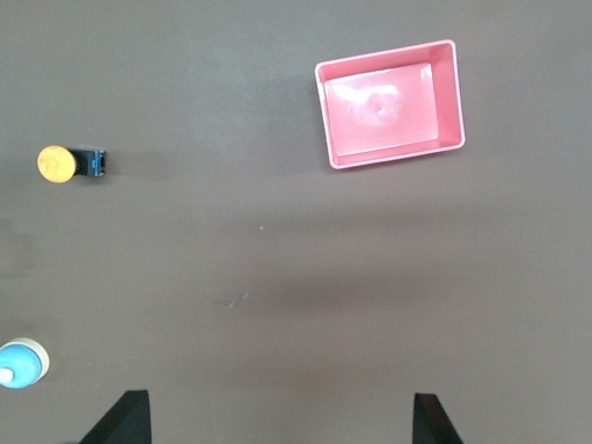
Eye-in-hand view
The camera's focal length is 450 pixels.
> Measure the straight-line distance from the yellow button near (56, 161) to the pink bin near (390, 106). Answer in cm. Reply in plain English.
Straight line: 37.4 cm.
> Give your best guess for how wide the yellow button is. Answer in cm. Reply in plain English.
roughly 3.8 cm
